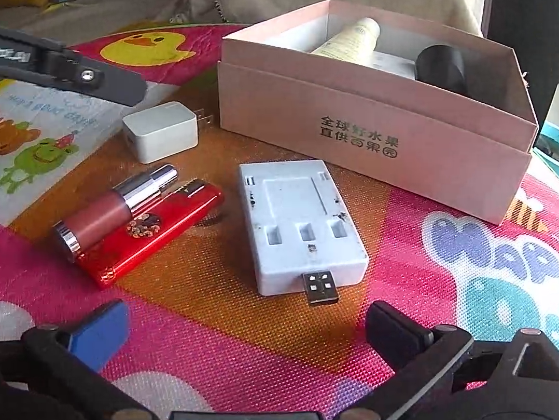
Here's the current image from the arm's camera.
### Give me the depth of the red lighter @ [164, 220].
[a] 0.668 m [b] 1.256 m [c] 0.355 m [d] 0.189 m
d

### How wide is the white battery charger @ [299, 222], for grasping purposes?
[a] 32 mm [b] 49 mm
b

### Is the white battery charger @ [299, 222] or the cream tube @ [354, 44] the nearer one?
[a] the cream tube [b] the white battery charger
b

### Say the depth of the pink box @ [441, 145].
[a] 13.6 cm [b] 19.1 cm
b

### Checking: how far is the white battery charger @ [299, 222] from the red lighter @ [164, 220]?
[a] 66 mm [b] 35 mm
a

